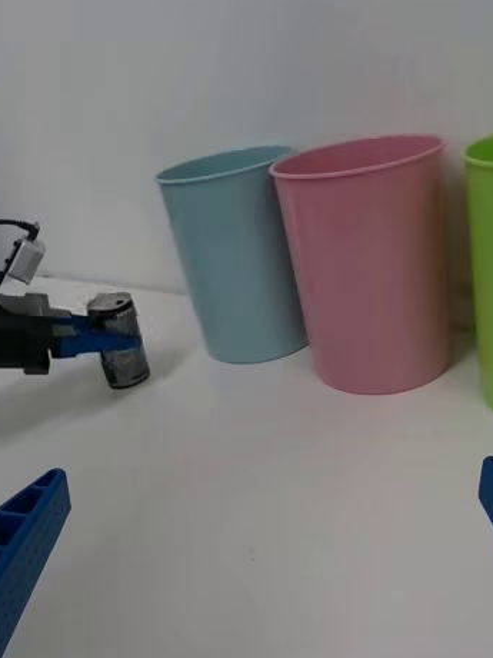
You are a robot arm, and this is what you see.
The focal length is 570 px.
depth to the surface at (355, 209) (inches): 17
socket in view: false
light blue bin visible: true
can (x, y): (125, 369)
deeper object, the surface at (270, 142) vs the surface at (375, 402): surface at (270, 142)
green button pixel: no green button in view
